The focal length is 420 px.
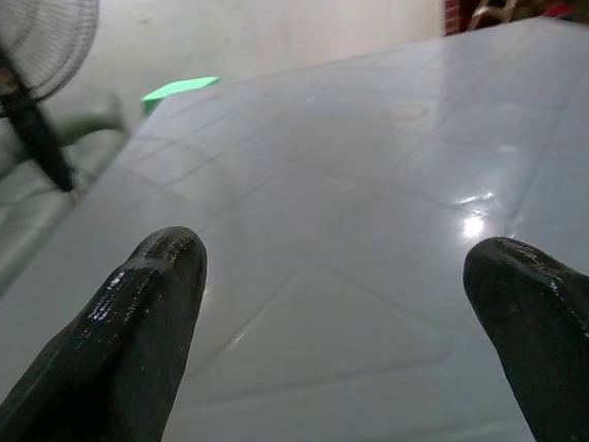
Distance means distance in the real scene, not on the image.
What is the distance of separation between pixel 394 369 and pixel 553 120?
0.346 m

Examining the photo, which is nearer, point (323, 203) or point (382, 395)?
point (382, 395)

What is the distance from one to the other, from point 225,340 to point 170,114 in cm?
59.5

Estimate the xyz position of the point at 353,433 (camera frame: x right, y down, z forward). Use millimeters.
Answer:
(26, 94, 187)

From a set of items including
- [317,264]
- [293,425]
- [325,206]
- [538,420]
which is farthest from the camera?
[325,206]

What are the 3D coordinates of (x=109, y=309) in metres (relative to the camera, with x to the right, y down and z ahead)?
(-0.029, 0.014, 0.068)

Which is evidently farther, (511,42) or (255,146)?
(511,42)

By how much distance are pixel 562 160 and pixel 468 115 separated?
0.147 meters

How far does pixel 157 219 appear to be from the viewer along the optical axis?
0.411 meters

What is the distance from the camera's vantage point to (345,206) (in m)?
0.356

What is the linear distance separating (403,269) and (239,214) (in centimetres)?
16.9

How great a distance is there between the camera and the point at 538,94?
1.591 ft

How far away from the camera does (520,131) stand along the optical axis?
412 millimetres

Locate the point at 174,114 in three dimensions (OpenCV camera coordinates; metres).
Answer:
(-0.211, -0.188, 0.754)

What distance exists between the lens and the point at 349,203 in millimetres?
360

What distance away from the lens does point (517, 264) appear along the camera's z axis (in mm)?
83

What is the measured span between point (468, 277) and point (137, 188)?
45.0 cm

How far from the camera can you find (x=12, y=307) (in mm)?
332

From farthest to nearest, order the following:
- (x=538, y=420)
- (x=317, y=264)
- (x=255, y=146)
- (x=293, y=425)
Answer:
(x=255, y=146), (x=317, y=264), (x=293, y=425), (x=538, y=420)

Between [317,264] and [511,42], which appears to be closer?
[317,264]

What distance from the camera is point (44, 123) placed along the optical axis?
2.619ft

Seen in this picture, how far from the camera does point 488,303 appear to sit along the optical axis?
9.3 centimetres

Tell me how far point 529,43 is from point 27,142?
37.30 inches
